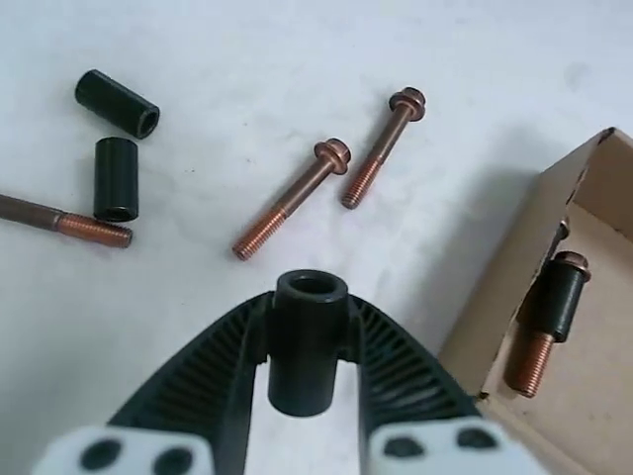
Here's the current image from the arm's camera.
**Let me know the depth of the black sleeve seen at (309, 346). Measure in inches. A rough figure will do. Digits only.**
5

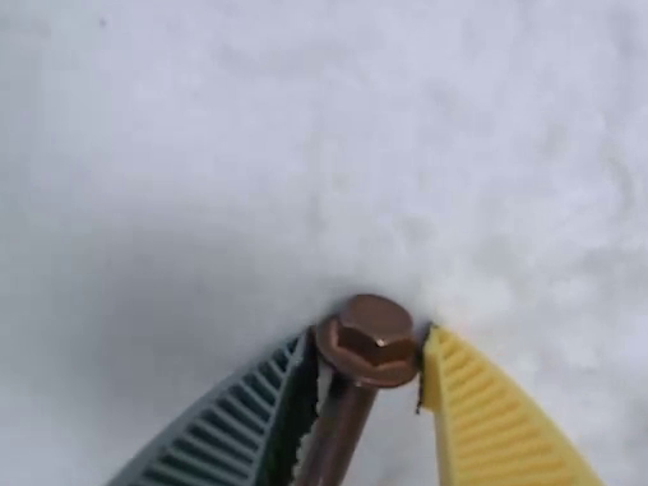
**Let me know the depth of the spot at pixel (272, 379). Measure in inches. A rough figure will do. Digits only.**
4

